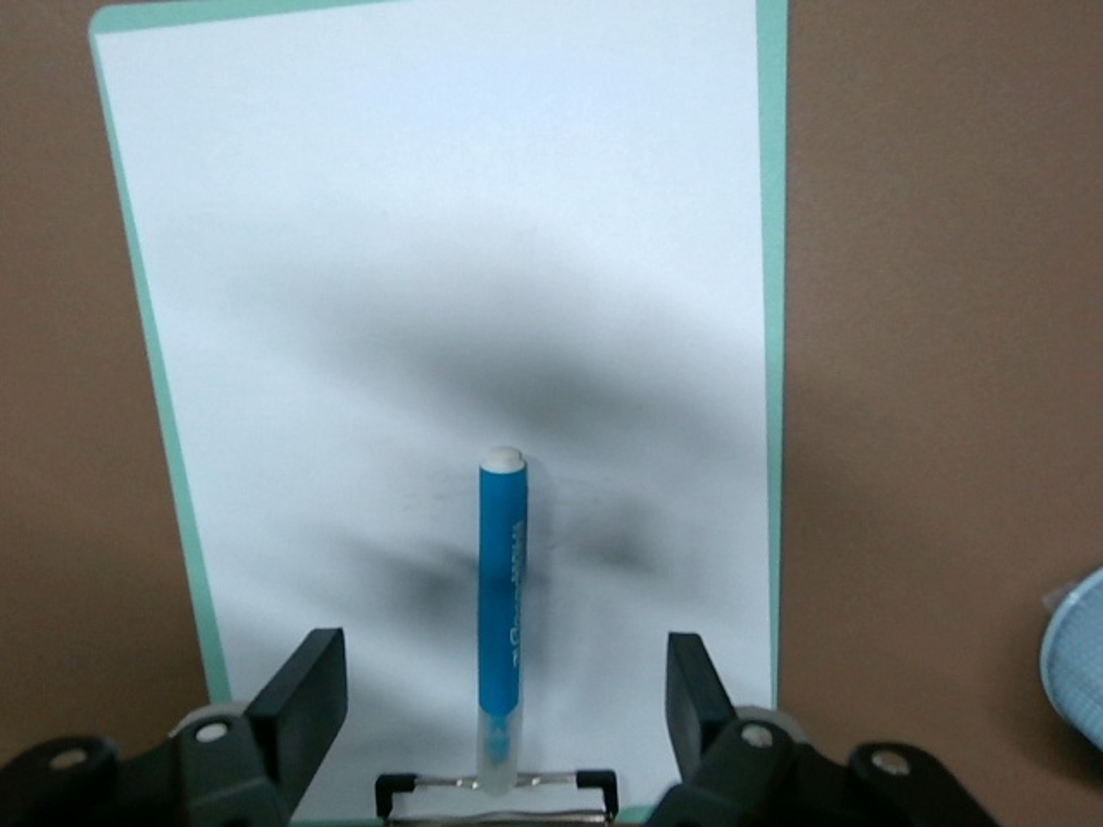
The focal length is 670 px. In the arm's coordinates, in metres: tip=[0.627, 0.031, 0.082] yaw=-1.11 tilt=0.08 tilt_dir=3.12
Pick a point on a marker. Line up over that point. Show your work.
Marker: pixel (500, 586)
Going straight down, the gripper lands at: (530, 546)
Error right in the picture ≈ -0.011 m
Error up in the picture ≈ -0.013 m
Picture right, in the arm's axes = (cos(yaw), sin(yaw)) = (cos(-1.11), sin(-1.11)) = (0.445, -0.896)
Picture up, in the arm's axes = (-sin(yaw), cos(yaw)) = (0.896, 0.445)
Move = error right × picture right + error up × picture up = -0.011 × (0.445, -0.896) + (-0.013) × (0.896, 0.445) = (-0.017, 0.004) m
Goal = tip + move = (0.627, 0.031) + (-0.017, 0.004) = (0.610, 0.035) m
Distance to move = √((-0.017)² + 0.004²) = 0.017 m
Lined up already (within 0.02 m)? 0.017 < 0.02, so yes
